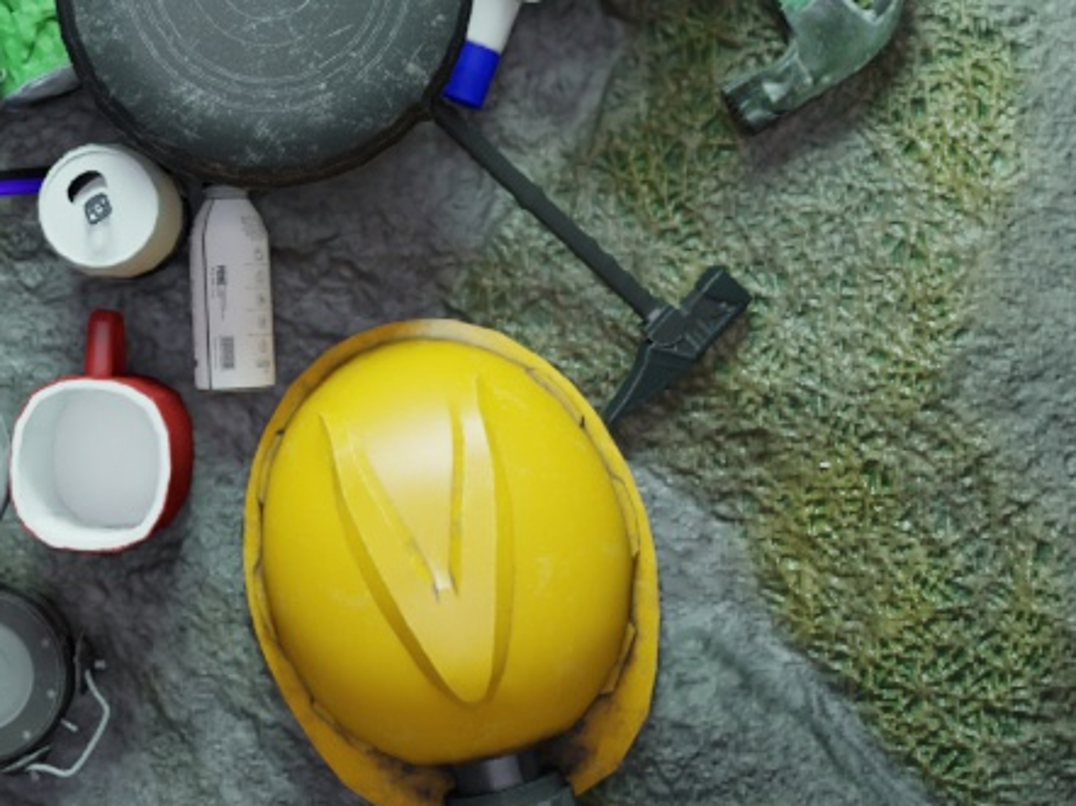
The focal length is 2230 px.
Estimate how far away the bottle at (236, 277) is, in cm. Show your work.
Edges: (226, 186), (236, 391)
Physical span: about 10.6 cm
Span in pixels = sqrt((236 - 226)^2 + (391 - 186)^2) = 205 px
Distance from the camera = focal length * physical span / span in pixels = 2230 * 10.6 / 205 = 115.3 cm
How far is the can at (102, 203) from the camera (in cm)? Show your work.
Edges: (37, 211), (185, 211)
Physical span: about 7.4 cm
Span in pixels = 185 - 37 = 148 px
Distance from the camera = focal length * physical span / span in pixels = 2230 * 7.4 / 148 = 111.5 cm
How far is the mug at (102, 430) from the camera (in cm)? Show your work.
Edges: (102, 309), (102, 552)
Physical span: about 12.2 cm
Span in pixels = 552 - 309 = 243 px
Distance from the camera = focal length * physical span / span in pixels = 2230 * 12.2 / 243 = 112.0 cm
